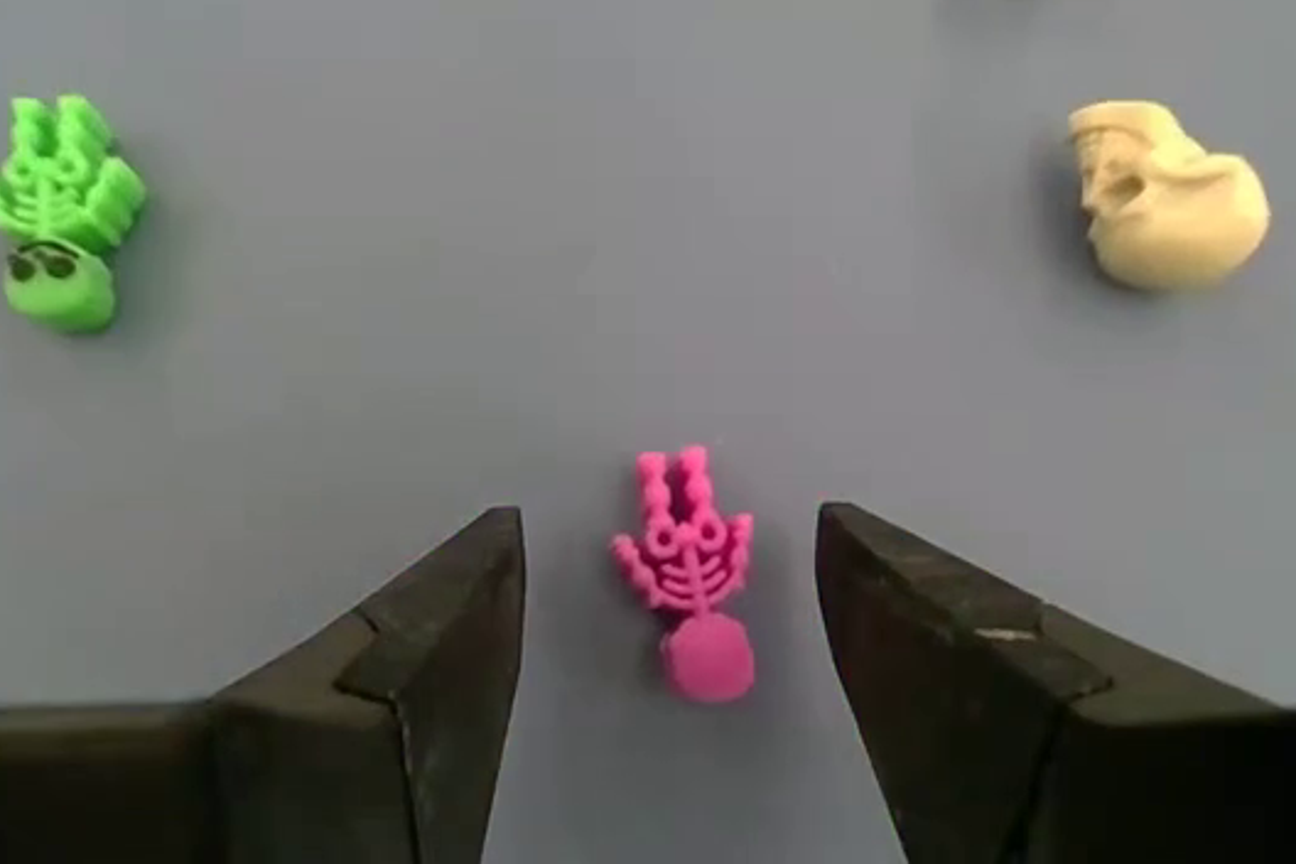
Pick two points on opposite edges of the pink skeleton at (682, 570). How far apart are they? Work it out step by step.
Real span ≈ 3.3 cm
Endpoints: (680, 450), (685, 695)
Span in the image = √((685 - 680)² + (695 - 450)²) = 245 px
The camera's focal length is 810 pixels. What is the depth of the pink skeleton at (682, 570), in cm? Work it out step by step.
Depth = focal length · real span / span in the image = 810 · 3.3 / 245 = 10.9 cm
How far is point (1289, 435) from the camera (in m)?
0.131
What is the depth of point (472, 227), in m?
0.129
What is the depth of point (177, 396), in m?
0.119
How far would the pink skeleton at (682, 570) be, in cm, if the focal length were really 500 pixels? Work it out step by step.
Depth = focal length · real span / span in the image = 500 · 3.3 / 245 = 6.7 cm
